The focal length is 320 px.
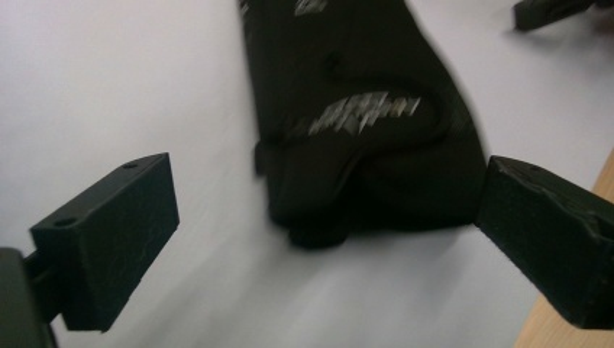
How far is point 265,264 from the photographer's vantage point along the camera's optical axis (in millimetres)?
134

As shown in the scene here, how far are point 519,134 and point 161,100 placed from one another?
8.09 inches

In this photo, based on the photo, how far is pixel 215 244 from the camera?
136 mm

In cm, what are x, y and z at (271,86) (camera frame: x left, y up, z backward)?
(1.6, 4.0, -14.4)

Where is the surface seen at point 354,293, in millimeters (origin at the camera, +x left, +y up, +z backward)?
(-20, -51, -133)

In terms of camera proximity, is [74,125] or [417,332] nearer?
[417,332]

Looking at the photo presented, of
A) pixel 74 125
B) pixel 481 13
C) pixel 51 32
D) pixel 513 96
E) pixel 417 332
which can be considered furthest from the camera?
pixel 481 13

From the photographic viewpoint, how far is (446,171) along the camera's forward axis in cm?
12.0

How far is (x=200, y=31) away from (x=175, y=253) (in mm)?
136

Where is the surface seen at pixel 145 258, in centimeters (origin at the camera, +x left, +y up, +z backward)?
(3.7, -1.9, -7.2)

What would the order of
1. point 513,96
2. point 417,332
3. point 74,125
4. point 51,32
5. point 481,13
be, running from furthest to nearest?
point 481,13, point 513,96, point 51,32, point 74,125, point 417,332

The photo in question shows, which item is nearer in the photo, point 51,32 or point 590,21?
point 51,32

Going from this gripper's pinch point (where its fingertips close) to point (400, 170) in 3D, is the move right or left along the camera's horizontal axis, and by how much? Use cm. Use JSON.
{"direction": "right", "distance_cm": 3.1}

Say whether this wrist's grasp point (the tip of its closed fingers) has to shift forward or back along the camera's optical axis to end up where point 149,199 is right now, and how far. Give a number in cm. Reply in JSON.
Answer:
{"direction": "back", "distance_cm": 3.4}

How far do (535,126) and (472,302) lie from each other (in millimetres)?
121

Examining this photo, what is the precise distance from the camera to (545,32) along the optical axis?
0.24 m

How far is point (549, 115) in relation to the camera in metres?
0.20

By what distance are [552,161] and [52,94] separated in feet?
0.90

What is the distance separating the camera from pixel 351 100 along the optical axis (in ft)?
0.42

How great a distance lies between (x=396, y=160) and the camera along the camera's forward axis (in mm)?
119

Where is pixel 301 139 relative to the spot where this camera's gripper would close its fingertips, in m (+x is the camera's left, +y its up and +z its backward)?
(0.007, 0.009, -0.018)

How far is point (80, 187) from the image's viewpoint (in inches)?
5.49

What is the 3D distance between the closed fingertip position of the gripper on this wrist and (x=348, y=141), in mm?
19

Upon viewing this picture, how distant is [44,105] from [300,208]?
0.467 feet

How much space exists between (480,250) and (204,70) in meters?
0.17

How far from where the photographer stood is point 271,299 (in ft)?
0.42
